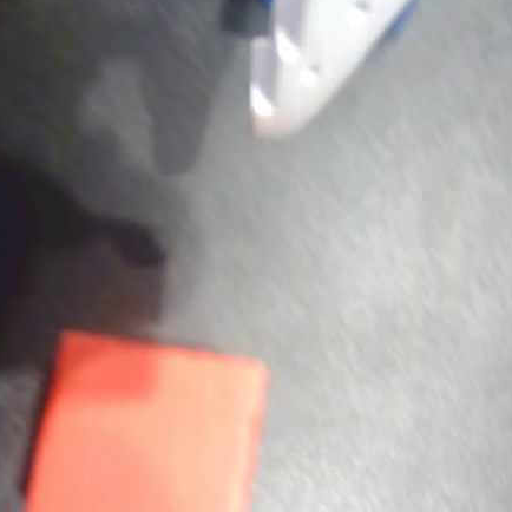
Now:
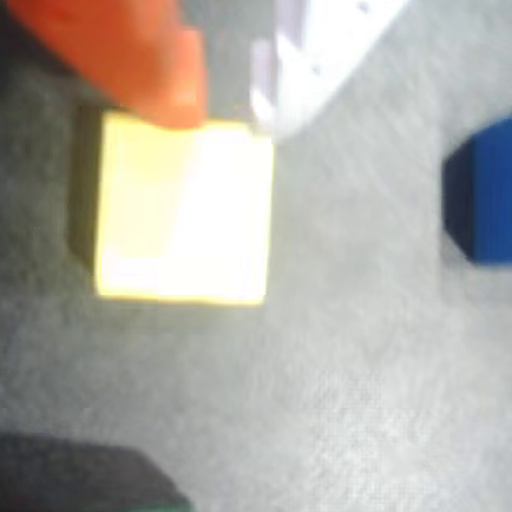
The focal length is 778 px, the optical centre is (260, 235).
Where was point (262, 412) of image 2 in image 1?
out of view
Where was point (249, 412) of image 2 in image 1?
out of view
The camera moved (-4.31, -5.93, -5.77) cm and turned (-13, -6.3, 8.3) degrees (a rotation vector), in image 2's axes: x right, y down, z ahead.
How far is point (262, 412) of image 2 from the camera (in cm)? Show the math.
Match in image 1: out of view, so can't triangulate
Depth by eye ~ 13.0 cm
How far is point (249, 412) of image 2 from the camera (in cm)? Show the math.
Match in image 1: out of view, so can't triangulate
Depth by eye ~ 12.9 cm
